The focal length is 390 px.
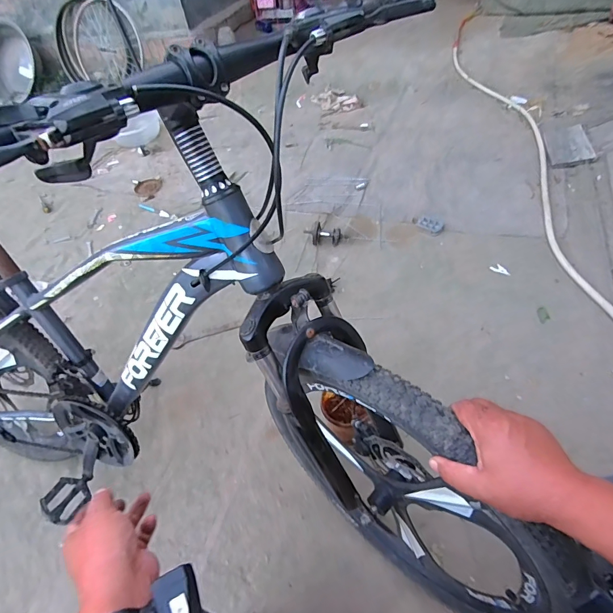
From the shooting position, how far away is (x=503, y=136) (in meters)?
1.905

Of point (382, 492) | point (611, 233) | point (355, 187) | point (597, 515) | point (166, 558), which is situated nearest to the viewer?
point (597, 515)

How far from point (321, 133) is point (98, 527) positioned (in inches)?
80.89

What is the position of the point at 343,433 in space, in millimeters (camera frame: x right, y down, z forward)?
(82, 281, 854)

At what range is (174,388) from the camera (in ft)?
3.705

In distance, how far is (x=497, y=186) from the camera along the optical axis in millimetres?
1643

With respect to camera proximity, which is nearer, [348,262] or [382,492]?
[382,492]

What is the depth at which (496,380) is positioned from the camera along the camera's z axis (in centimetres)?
100.9

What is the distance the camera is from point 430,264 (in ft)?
4.296

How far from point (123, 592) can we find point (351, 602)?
1.834 feet

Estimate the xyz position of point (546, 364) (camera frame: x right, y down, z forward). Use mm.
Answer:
(629, 152, 1014)

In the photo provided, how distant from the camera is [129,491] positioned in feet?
3.054

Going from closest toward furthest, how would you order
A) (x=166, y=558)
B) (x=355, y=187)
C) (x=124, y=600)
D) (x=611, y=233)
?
1. (x=124, y=600)
2. (x=166, y=558)
3. (x=611, y=233)
4. (x=355, y=187)

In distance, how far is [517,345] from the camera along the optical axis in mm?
1073

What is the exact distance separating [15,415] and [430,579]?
35.83 inches

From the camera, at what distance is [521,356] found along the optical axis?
1045 mm

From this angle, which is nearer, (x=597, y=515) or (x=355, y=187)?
(x=597, y=515)

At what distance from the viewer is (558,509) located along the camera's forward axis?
322 mm

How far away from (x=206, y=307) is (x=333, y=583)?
0.818 metres

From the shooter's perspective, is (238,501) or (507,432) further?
(238,501)

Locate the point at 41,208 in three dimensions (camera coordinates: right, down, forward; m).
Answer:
(-1.254, -0.466, 1.833)

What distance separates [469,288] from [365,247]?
38.8 cm

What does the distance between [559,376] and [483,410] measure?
2.471 ft
